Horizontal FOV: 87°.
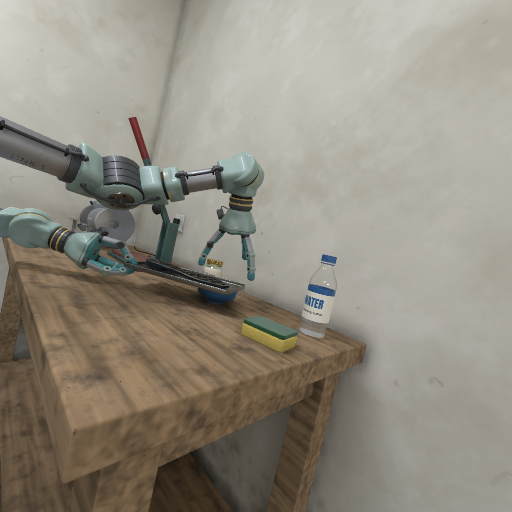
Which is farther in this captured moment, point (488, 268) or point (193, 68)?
point (193, 68)

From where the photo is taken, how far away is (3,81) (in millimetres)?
1189

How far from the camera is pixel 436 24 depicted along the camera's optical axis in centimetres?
64.6

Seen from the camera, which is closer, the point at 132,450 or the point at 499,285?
the point at 132,450

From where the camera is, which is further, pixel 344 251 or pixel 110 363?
pixel 344 251

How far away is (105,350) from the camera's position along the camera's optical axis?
0.346 metres

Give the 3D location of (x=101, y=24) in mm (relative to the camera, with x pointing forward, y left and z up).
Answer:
(1393, 809, 1211)

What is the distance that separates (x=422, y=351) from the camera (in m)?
0.581

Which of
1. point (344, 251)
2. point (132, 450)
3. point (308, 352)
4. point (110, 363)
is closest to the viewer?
point (132, 450)

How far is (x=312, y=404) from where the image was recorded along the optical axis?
2.056ft

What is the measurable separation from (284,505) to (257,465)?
0.217 metres

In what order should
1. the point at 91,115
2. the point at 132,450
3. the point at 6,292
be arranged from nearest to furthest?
the point at 132,450, the point at 6,292, the point at 91,115

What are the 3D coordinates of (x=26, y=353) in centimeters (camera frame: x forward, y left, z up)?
(143.2, 123.5, -52.5)

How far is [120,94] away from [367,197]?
1536 millimetres

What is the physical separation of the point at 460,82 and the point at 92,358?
877 millimetres

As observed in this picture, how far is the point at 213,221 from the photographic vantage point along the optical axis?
1.167m

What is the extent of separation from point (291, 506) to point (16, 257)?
946 millimetres

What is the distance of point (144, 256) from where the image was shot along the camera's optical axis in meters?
1.125

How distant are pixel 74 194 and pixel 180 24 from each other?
124.7cm

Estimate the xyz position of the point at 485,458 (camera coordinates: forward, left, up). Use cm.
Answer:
(49.3, -42.5, -37.5)

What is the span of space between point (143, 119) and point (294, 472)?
184.1cm

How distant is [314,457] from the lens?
650 mm

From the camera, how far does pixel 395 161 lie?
671mm
